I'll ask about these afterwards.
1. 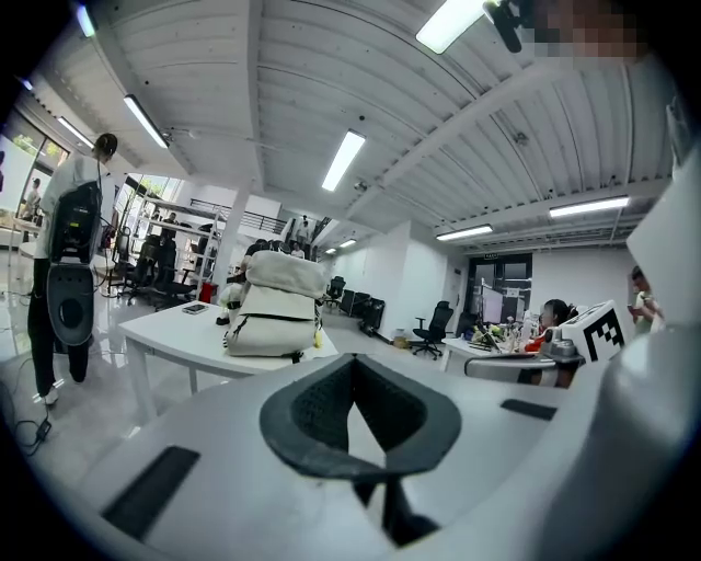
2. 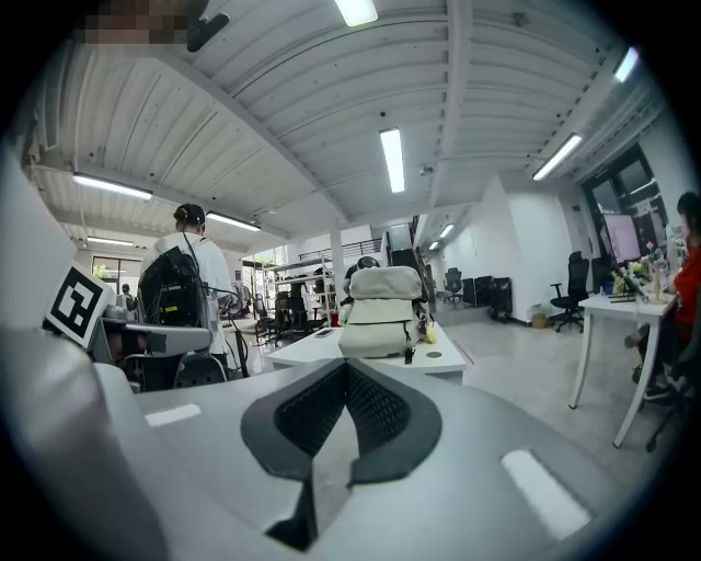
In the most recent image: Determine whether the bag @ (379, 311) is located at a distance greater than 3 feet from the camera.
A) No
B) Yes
A
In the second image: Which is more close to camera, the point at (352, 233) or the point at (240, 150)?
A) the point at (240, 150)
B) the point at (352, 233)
A
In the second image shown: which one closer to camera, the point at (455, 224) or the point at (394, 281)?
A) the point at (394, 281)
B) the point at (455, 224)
A
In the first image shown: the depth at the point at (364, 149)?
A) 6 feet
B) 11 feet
A
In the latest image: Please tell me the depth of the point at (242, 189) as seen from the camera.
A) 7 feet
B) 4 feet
A
